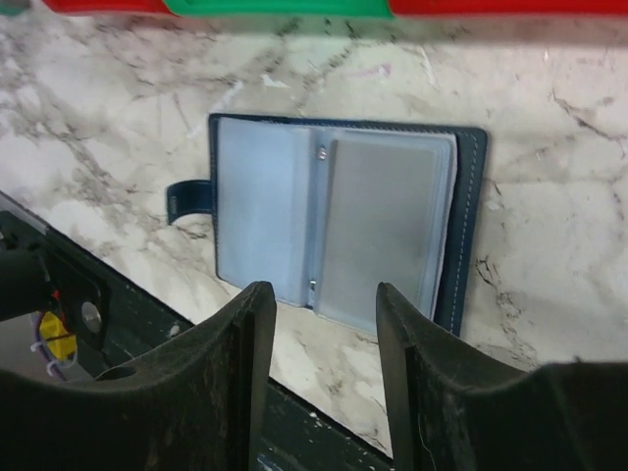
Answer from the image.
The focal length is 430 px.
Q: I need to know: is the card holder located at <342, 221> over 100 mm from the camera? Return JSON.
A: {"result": true}
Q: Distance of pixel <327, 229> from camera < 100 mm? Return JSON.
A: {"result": false}
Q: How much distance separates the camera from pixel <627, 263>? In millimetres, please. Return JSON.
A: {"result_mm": 148}
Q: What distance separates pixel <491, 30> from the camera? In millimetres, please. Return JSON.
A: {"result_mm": 160}
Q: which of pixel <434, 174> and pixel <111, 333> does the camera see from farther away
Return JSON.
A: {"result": "pixel <111, 333>"}
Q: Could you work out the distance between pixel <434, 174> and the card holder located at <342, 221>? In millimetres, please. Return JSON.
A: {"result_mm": 51}
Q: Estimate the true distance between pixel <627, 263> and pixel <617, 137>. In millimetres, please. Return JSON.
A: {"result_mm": 46}
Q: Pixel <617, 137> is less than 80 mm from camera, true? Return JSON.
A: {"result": false}
